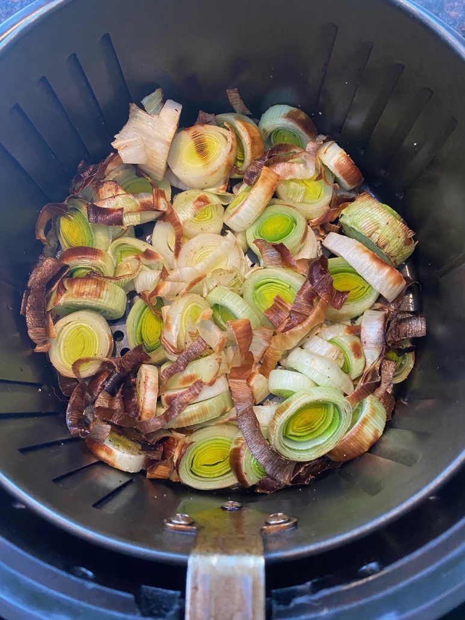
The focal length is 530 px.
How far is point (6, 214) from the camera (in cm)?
23.0
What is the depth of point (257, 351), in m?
0.236
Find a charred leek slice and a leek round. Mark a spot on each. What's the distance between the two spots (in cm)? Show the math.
Charred leek slice: at (367, 265), depth: about 23.9 cm
Leek round: at (309, 424), depth: about 22.1 cm
Gap across the image: about 7.4 cm
Depth gap = 23.9 - 22.1 = 1.8 cm
Distance = sqrt(gap across the image^2 + depth gap^2) = sqrt(7.4^2 + 1.8^2) = 7.6 cm
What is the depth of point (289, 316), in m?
0.231
